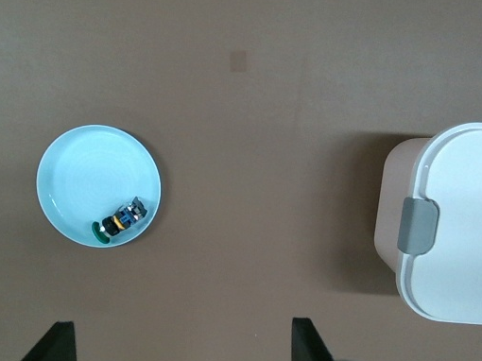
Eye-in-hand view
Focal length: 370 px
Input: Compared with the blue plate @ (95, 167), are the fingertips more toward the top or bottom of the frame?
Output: bottom
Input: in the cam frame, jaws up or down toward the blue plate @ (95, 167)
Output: up
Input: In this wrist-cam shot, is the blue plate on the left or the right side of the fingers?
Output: left
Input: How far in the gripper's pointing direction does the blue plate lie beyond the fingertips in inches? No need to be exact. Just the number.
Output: 16
